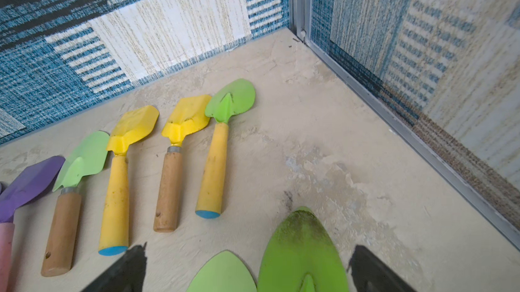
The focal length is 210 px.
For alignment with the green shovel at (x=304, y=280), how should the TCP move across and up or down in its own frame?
41 millimeters right; 69 millimeters down
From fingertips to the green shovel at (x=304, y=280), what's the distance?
88 millimeters
